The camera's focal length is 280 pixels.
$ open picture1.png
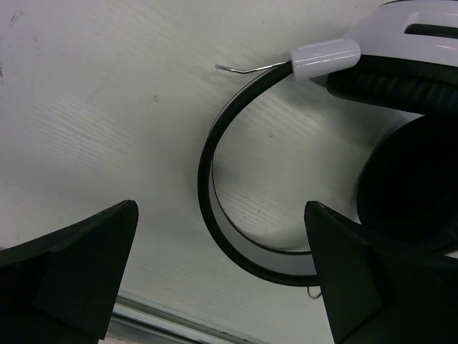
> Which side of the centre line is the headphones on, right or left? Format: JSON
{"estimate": "right"}
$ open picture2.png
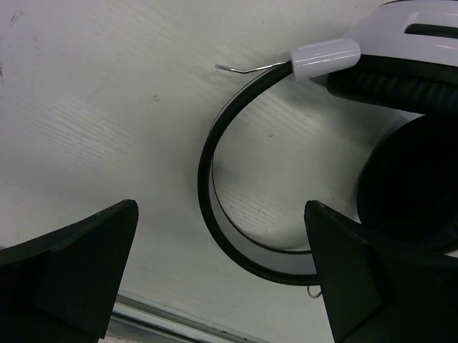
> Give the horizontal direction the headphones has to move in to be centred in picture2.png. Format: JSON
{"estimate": "left"}
